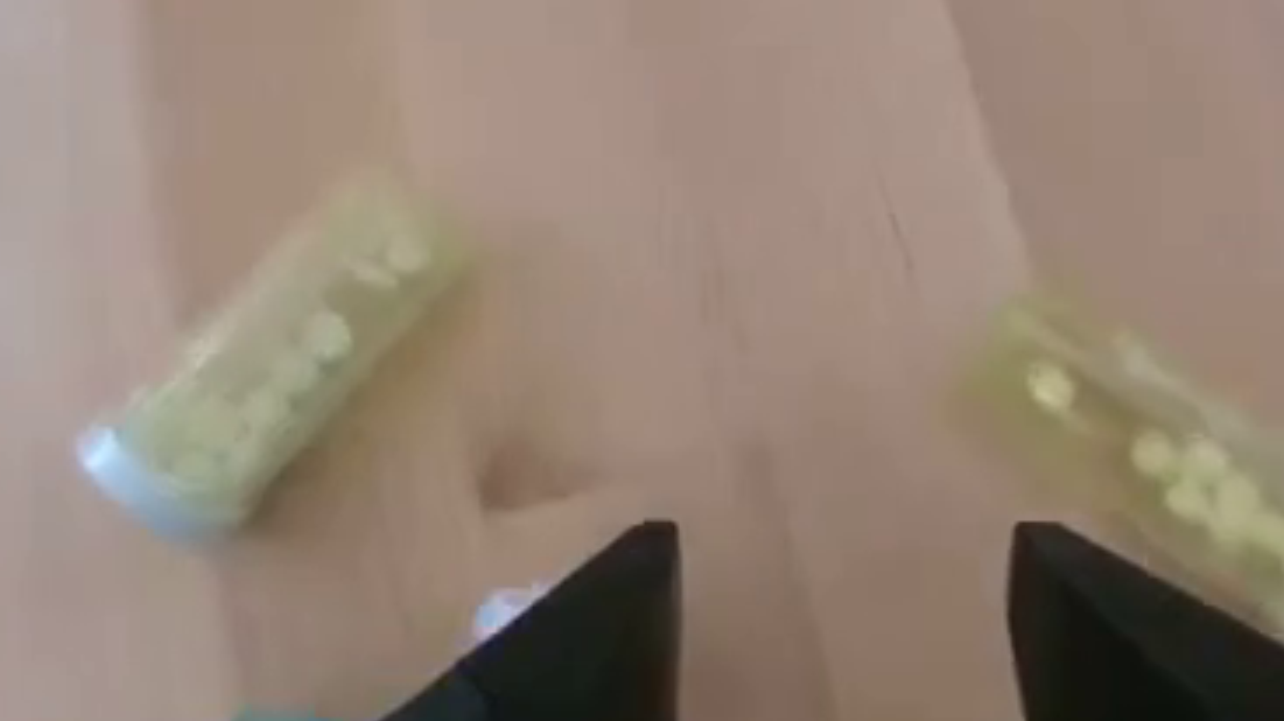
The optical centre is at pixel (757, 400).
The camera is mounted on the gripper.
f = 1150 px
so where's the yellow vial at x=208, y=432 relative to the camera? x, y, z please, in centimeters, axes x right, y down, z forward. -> -8.9, 0.6, 18.6
